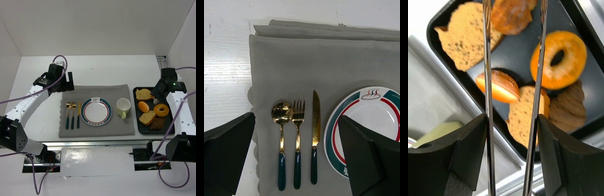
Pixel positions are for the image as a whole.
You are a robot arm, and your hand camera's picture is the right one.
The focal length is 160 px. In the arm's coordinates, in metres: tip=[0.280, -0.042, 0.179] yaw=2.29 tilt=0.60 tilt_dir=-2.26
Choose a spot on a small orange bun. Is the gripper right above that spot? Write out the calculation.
Small orange bun: at (496, 86)
Spot straight below the gripper: (525, 83)
Offset right in the image ≈ -0.044 m
Offset up in the image ≈ 0.003 m
Image right, in the arm's axes = (cos(yaw), sin(yaw)) = (cos(2.29), sin(2.29)) = (-0.659, 0.752)
Image up, in the arm's axes = (-sin(yaw), cos(yaw)) = (-0.752, -0.659)
Move = offset right × image right + offset up × image up = -0.044 × (-0.659, 0.752) + 0.003 × (-0.752, -0.659) = (0.027, -0.035) m
Goal = tip + move = (0.280, -0.042) + (0.027, -0.035) = (0.307, -0.077) m
Distance to move = √(0.027² + (-0.035)²) = 0.044 m
Lined up (within 0.02 m)? 0.044 ≥ 0.02, so no
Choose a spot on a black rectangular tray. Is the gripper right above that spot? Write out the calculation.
Black rectangular tray: at (600, 94)
Spot straight below the gripper: (525, 83)
Offset right in the image ≈ 0.141 m
Offset up in the image ≈ -0.018 m
Image right, in the arm's axes = (cos(yaw), sin(yaw)) = (cos(2.29), sin(2.29)) = (-0.659, 0.752)
Image up, in the arm's axes = (-sin(yaw), cos(yaw)) = (-0.752, -0.659)
Move = offset right × image right + offset up × image up = 0.141 × (-0.659, 0.752) + (-0.018) × (-0.752, -0.659) = (-0.079, 0.118) m
Goal = tip + move = (0.280, -0.042) + (-0.079, 0.118) = (0.201, 0.076) m
Distance to move = √((-0.079)² + 0.118²) = 0.142 m
Lined up (within 0.02 m)? 0.142 ≥ 0.02, so no
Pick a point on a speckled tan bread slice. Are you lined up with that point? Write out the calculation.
Speckled tan bread slice: at (520, 116)
Spot straight below the gripper: (525, 83)
Offset right in the image ≈ -0.005 m
Offset up in the image ≈ -0.056 m
Image right, in the arm's axes = (cos(yaw), sin(yaw)) = (cos(2.29), sin(2.29)) = (-0.659, 0.752)
Image up, in the arm's axes = (-sin(yaw), cos(yaw)) = (-0.752, -0.659)
Move = offset right × image right + offset up × image up = -0.005 × (-0.659, 0.752) + (-0.056) × (-0.752, -0.659) = (0.045, 0.033) m
Goal = tip + move = (0.280, -0.042) + (0.045, 0.033) = (0.325, -0.009) m
Distance to move = √(0.045² + 0.033²) = 0.056 m
Lined up (within 0.02 m)? 0.056 ≥ 0.02, so no
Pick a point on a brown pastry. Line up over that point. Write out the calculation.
Brown pastry: at (510, 14)
Spot straight below the gripper: (525, 83)
Offset right in the image ≈ -0.019 m
Offset up in the image ≈ 0.111 m
Image right, in the arm's axes = (cos(yaw), sin(yaw)) = (cos(2.29), sin(2.29)) = (-0.659, 0.752)
Image up, in the arm's axes = (-sin(yaw), cos(yaw)) = (-0.752, -0.659)
Move = offset right × image right + offset up × image up = -0.019 × (-0.659, 0.752) + 0.111 × (-0.752, -0.659) = (-0.071, -0.087) m
Goal = tip + move = (0.280, -0.042) + (-0.071, -0.087) = (0.209, -0.129) m
Distance to move = √((-0.071)² + (-0.087)²) = 0.112 m
Lined up to begin with (within 0.02 m)? 0.112 ≥ 0.02, so no
